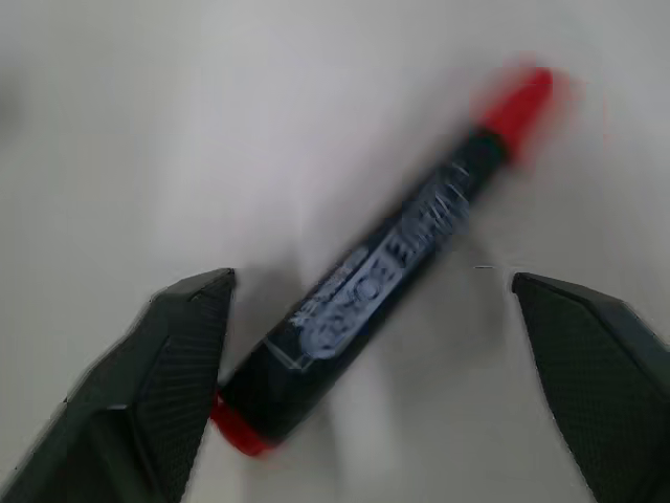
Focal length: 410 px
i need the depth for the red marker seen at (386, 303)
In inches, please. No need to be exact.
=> 4 inches
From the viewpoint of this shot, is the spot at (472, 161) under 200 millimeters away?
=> Yep
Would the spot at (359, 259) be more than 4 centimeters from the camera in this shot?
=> Yep
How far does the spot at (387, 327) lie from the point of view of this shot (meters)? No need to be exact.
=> 0.10 meters
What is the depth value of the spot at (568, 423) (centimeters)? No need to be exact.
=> 8 centimeters
